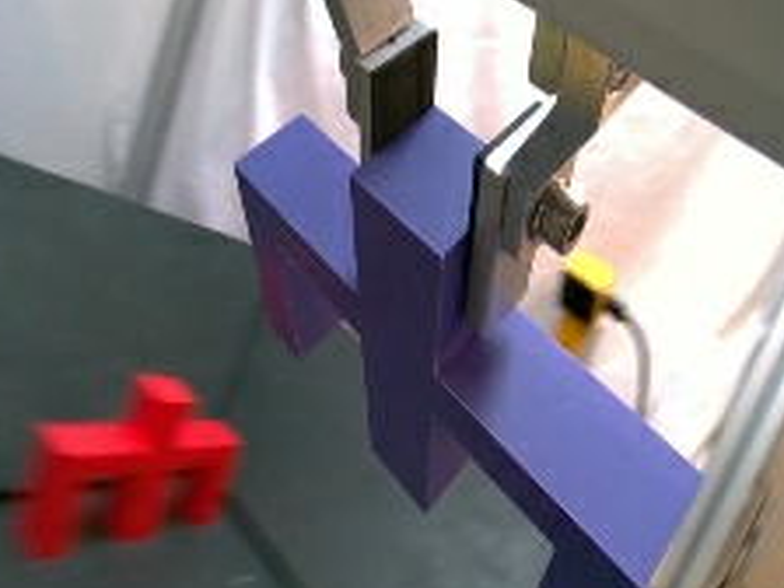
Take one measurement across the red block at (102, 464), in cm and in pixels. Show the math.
Actual span ~ 16.2 cm
Opposite edges: (28, 480), (237, 437)
Span in the image = sqrt((237 - 28)**2 + (480 - 437)**2) = 213 px
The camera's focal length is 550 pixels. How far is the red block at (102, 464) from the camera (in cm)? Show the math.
Depth = focal length * actual span / span in the image = 550 * 16.2 / 213 = 41.8 cm
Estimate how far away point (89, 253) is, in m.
0.488
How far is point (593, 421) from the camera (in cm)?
14.1
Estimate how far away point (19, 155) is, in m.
0.828
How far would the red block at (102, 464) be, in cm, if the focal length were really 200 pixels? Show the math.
Depth = focal length * actual span / span in the image = 200 * 16.2 / 213 = 15.2 cm
